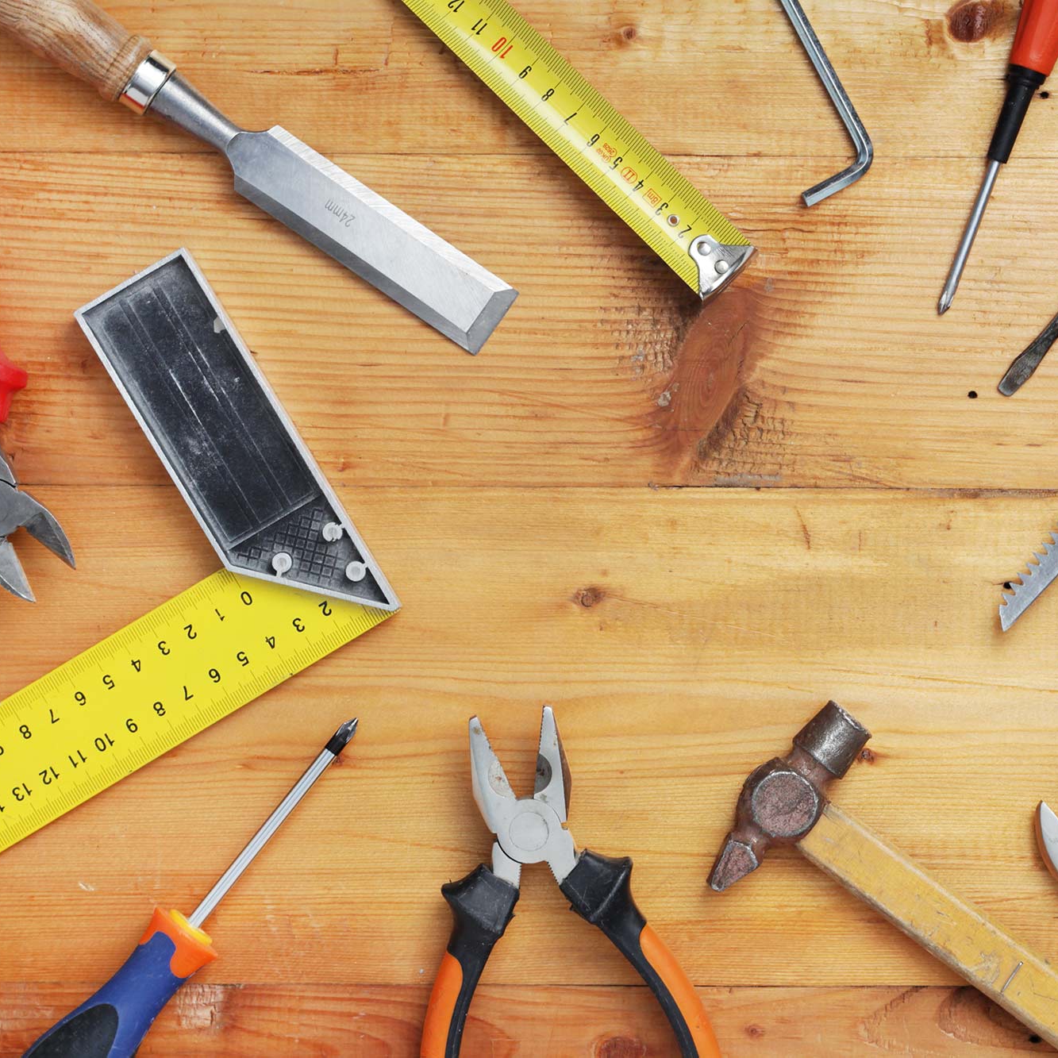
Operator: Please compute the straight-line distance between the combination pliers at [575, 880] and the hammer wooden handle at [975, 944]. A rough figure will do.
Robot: 0.12 metres.
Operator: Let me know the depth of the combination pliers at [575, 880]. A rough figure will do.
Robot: 0.42 metres.
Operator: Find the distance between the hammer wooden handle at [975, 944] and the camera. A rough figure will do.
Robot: 0.42 metres.
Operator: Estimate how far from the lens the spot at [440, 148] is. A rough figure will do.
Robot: 0.44 metres.
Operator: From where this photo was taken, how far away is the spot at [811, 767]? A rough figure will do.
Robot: 0.42 metres.
